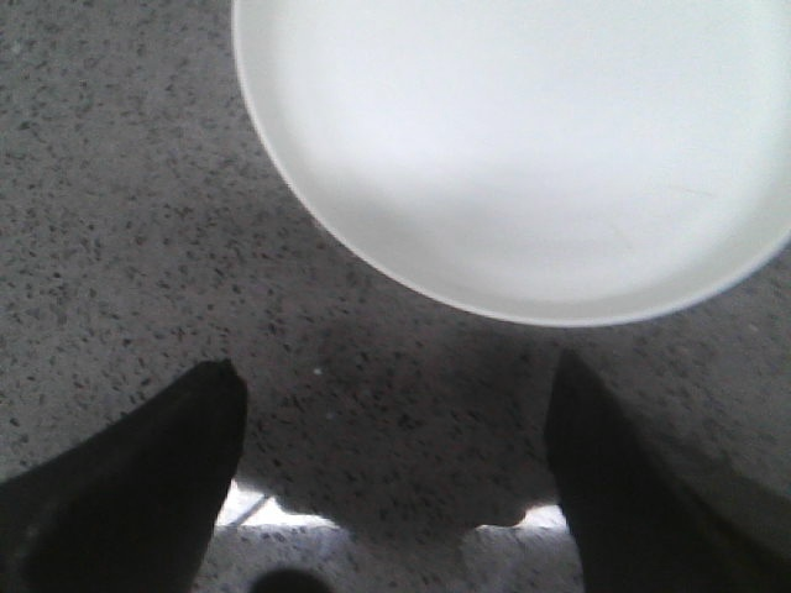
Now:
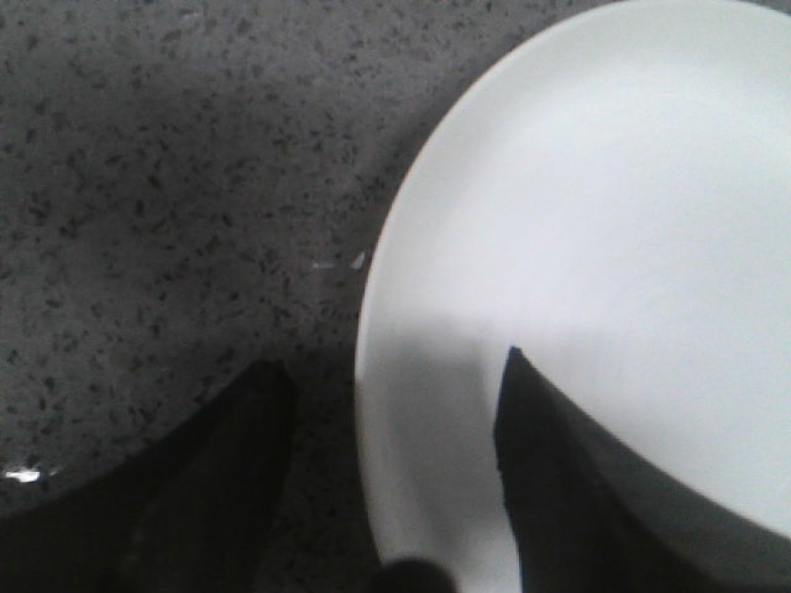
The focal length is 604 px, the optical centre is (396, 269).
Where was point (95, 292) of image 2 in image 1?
[109, 32]
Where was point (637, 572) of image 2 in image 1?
on the gripper
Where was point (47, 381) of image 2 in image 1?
[85, 83]
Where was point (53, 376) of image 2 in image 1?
[89, 80]
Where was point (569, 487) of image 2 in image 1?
on the gripper
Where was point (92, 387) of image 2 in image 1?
[110, 84]
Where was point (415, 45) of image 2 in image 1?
out of view
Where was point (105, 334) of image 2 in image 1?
[116, 55]
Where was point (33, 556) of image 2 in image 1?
on the gripper
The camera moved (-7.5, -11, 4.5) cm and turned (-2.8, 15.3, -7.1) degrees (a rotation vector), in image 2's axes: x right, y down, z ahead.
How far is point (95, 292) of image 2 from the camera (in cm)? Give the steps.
Match in image 1: (109, 32)
Lens distortion: small
Without the rotation = (109, 32) rotated by (2.8, -15.3, 7.1) degrees = (-91, -103)
Disparity in y = -103 - 292 = -395 px
Pixels from centre = -103 - 269 = -372 px
Depth = (focal length × move down - pixels from centre × move ahead) / disparity = (604 × (-11) - (-372) × 4.5) / (-395) = (-6644 - (-1674)) / (-395) = -4970 / (-395) = 12.6 cm
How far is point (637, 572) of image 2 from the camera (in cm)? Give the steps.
Match in image 1: it moves with the camera, so can't triangulate
Depth ≈ 7.1 cm
